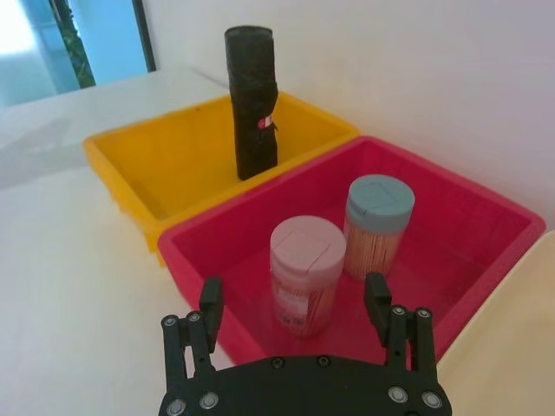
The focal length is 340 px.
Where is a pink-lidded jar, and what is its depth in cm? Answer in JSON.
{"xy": [294, 295], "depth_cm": 22.7}
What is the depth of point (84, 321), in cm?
27.3
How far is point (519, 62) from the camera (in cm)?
28.9
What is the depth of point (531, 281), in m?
0.274
